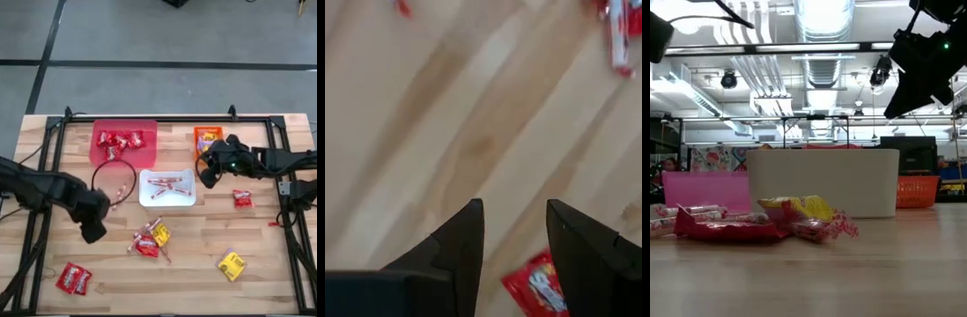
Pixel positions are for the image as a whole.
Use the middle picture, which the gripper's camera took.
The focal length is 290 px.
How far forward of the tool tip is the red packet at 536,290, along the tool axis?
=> about 11.7 cm
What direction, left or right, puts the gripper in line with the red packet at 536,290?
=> right
